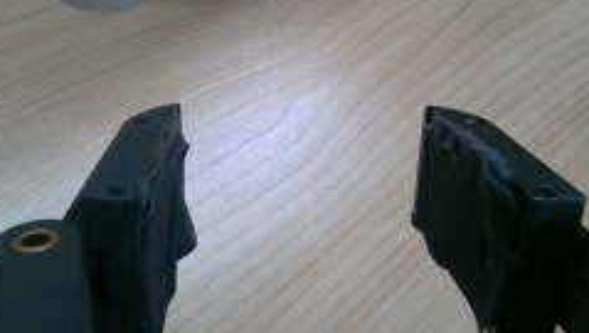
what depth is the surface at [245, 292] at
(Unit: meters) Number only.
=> 0.176
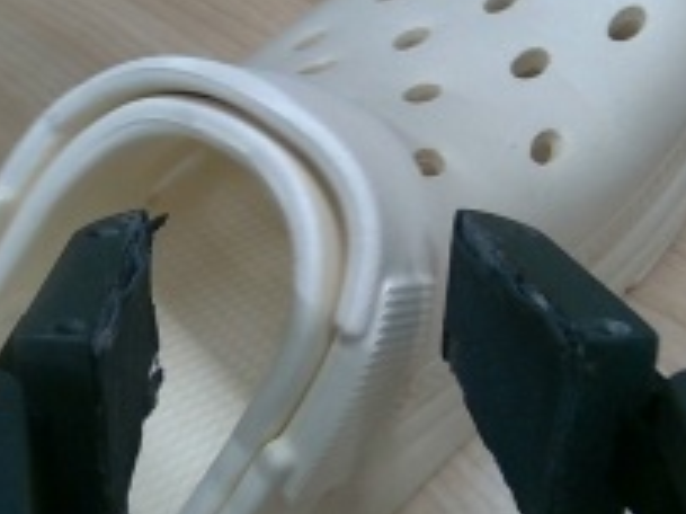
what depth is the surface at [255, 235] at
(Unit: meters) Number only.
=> 0.218
